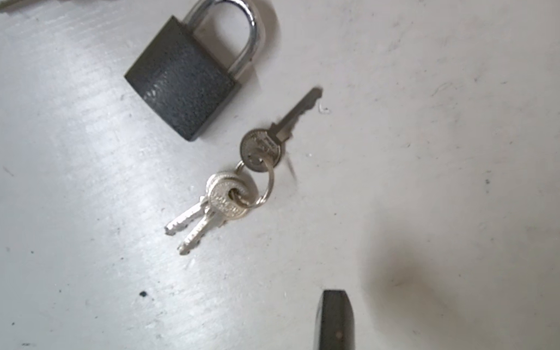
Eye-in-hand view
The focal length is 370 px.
distance camera the surface at (85, 50)
Answer in cm. Digits only.
Answer:
15.7
distance camera the surface at (273, 61)
Answer in cm. Digits only.
Answer:
14.6
distance camera the surface at (207, 222)
Answer in cm. Digits only.
Answer:
15.4
distance camera the surface at (464, 138)
Answer in cm. Digits only.
Answer:
13.6
distance camera the surface at (283, 111)
Answer in cm. Digits only.
Answer:
14.7
distance camera the surface at (101, 98)
Answer in cm. Digits only.
Answer:
15.8
Please report the distance between the lens and the surface at (267, 34). Answer in cm. Digits only.
Answer:
14.5
What is the direct line distance between the surface at (101, 98) and the surface at (273, 61), in cm? Digits only.
Answer:
7.0
